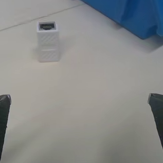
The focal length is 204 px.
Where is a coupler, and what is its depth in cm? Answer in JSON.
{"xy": [48, 40], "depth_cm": 17.5}
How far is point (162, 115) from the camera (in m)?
0.09
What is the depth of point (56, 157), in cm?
12.1
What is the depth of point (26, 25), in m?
0.23
